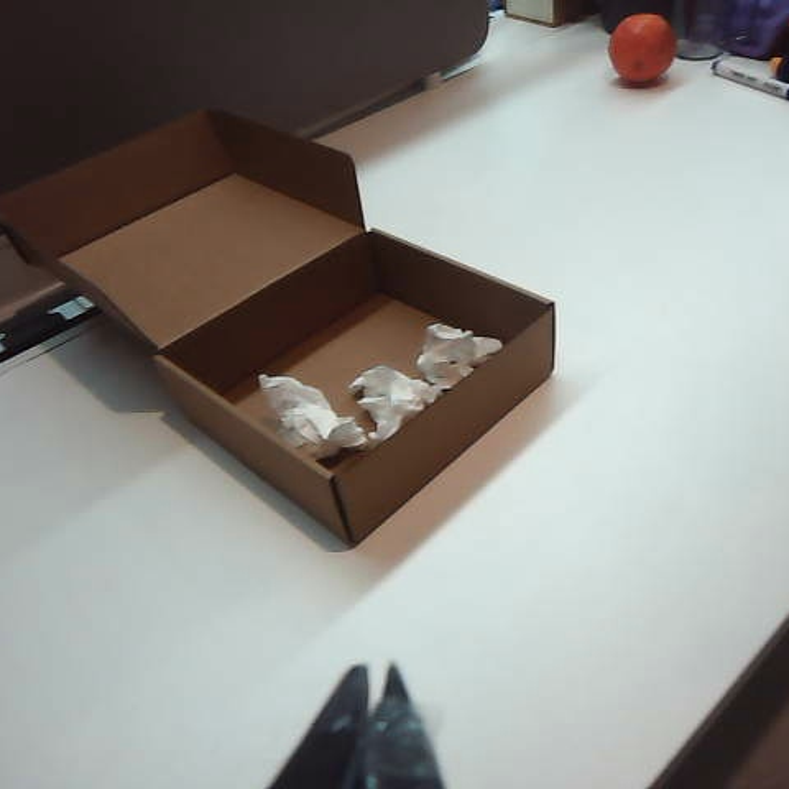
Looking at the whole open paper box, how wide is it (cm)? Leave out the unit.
22.3
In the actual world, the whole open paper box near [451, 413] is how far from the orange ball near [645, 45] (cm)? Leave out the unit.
62.2
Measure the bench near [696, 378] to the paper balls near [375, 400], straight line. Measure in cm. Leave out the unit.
22.6
